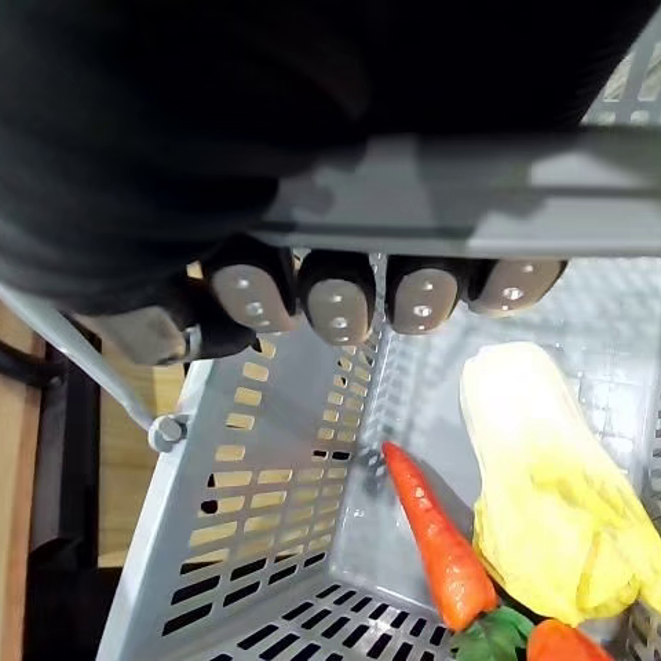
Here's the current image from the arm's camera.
What does the yellow vegetable at column 568, row 540 measure across?
0.096 meters
